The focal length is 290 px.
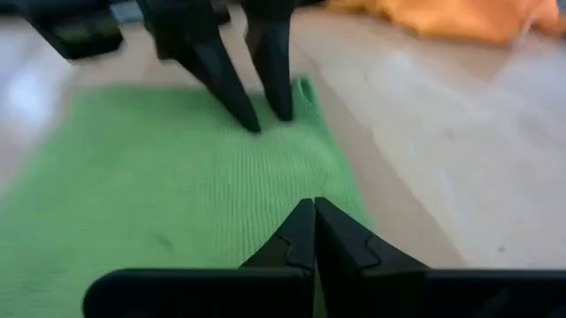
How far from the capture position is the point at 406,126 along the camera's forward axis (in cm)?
18.5

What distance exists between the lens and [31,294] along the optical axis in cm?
9.8

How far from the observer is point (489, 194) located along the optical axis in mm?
142

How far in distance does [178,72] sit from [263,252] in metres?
0.211

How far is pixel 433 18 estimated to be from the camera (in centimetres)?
30.1

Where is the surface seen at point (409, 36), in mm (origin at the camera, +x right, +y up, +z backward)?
(137, 137, -312)

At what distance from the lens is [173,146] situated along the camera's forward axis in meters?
0.159

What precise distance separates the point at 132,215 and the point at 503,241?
0.161 m

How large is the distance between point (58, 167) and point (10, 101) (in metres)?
0.104

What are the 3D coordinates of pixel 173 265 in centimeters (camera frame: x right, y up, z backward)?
(-4.1, -3.9, -10.7)

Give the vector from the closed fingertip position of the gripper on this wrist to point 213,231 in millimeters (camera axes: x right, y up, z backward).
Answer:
(-40, -11, -8)

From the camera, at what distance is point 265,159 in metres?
0.151

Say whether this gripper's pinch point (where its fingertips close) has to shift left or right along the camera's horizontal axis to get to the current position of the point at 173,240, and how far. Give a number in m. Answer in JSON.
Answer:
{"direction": "left", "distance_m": 0.055}

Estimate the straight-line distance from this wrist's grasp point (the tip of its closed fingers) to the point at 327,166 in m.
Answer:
0.043

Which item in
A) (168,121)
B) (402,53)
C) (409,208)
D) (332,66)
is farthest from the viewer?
(402,53)

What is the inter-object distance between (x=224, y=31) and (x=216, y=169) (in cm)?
23.1

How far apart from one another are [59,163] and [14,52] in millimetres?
206

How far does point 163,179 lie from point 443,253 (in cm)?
13.0

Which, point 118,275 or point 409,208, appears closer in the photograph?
point 118,275

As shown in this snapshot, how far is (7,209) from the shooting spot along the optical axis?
125mm

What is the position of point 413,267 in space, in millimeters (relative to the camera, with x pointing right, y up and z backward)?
(26, -21, -57)

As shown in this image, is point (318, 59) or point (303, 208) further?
point (318, 59)

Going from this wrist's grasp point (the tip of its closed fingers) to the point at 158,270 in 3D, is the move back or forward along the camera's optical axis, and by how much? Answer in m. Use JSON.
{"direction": "back", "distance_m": 0.074}

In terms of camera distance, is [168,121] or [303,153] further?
[168,121]

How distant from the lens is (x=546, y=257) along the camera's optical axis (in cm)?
11.7

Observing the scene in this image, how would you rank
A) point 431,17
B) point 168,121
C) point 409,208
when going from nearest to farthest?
point 409,208 → point 168,121 → point 431,17

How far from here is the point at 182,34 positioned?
0.480 ft
